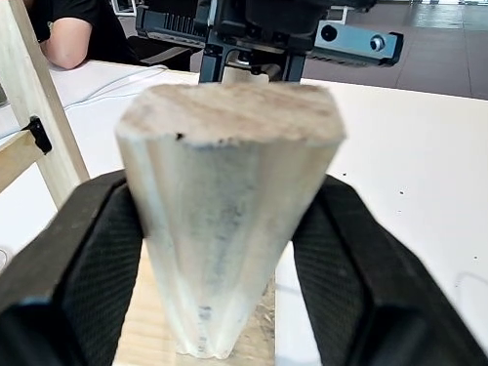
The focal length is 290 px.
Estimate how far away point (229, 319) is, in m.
0.116
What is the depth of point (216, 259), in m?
0.083
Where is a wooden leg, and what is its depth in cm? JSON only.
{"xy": [22, 51], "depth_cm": 18.8}
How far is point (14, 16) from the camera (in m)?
0.178
